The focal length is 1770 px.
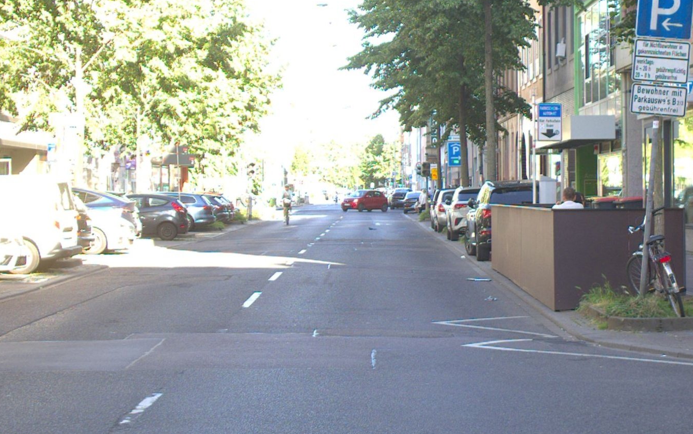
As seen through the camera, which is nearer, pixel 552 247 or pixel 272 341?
pixel 272 341

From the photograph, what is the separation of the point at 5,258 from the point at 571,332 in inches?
497

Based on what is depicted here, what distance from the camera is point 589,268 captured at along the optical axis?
21.8 metres

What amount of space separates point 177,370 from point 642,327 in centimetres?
547

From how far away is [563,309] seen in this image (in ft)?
73.9

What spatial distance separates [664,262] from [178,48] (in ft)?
101

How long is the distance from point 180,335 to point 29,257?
37.3 feet

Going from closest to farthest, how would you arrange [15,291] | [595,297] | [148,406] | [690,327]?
1. [148,406]
2. [690,327]
3. [595,297]
4. [15,291]

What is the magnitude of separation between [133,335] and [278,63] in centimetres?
5930

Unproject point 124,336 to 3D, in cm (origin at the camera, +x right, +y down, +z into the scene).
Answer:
(-241, 129, 1927)

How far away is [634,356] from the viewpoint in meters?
17.1

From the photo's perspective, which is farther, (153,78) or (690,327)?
(153,78)

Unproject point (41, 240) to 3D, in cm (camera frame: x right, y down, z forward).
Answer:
(-559, 42, 3251)

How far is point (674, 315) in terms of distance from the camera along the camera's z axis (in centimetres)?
1880

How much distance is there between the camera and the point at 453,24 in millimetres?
45112

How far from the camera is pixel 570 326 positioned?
20587mm

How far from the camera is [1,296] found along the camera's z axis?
2784 centimetres

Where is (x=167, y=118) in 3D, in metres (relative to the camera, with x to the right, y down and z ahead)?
(-6.07, -3.32, 60.18)

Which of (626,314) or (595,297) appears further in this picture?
(595,297)

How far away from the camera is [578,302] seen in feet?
71.4

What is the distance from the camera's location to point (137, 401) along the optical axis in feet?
43.2

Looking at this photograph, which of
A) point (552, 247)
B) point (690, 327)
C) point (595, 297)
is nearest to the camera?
point (690, 327)

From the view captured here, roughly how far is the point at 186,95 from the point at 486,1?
31.5 feet
